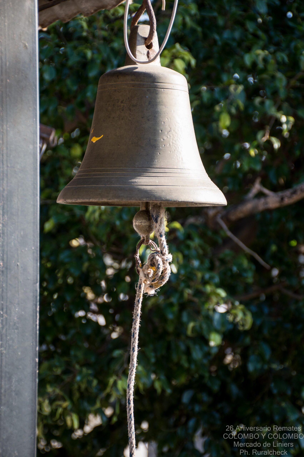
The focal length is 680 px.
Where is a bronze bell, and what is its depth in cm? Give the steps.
Pixel: (142, 140)
Edges: (139, 205), (142, 25)
Span in pixels = √((142 - 139)² + (205 - 25)²) = 180 px
Physical span ≈ 21.6 cm
Distance = focal length · physical span / span in pixels = 680 · 21.6 / 180 = 81.6 cm
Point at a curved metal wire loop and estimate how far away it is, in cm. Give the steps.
Pixel: (137, 253)
Edges: (136, 270), (152, 241)
Span in pixels = √((152 - 136)² + (270 - 241)²) = 33 px
Physical span ≈ 4.0 cm
Distance = focal length · physical span / span in pixels = 680 · 4.0 / 33 = 82.4 cm
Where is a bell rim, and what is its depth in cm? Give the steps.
Pixel: (144, 195)
Edges: (58, 196), (224, 196)
Span in pixels = 224 - 58 = 166 px
Physical span ≈ 19.1 cm
Distance = focal length · physical span / span in pixels = 680 · 19.1 / 166 = 78.2 cm
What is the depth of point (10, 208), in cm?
69.7
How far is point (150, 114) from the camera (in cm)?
82.3
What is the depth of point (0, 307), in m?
0.69
